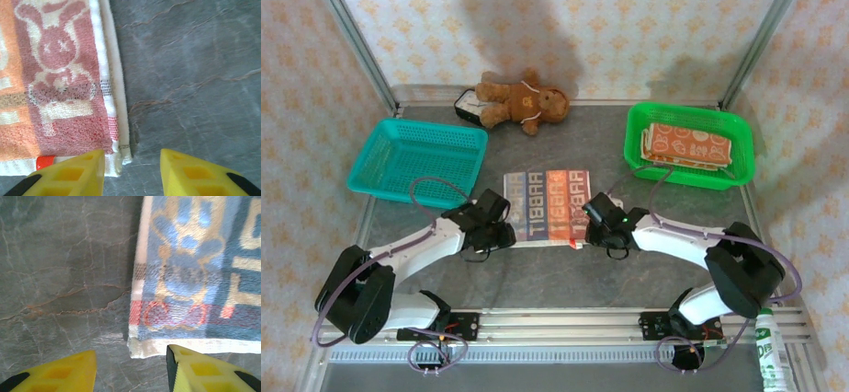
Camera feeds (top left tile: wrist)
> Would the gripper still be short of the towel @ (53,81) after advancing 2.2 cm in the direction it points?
Yes
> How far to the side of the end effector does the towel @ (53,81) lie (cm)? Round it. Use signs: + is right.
-6
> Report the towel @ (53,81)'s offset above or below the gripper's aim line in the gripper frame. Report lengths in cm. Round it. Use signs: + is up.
3
